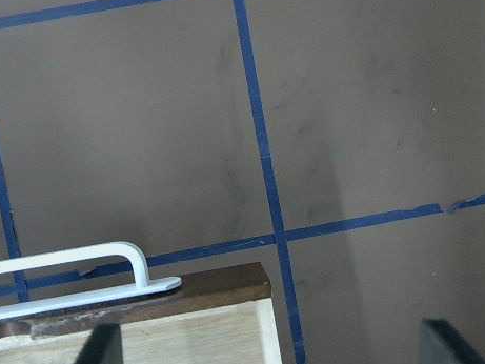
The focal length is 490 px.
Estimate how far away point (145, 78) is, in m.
0.447
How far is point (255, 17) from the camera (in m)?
0.448
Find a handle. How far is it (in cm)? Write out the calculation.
Position in the image: (142, 286)
Edge pixels: (27, 257), (37, 312)
Span in the image = sqrt((37 - 27)**2 + (312 - 257)**2) = 56 px
Actual span ~ 3.4 cm
Distance = focal length * actual span / span in the image = 490 * 3.4 / 56 = 29.8 cm
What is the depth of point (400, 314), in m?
0.468
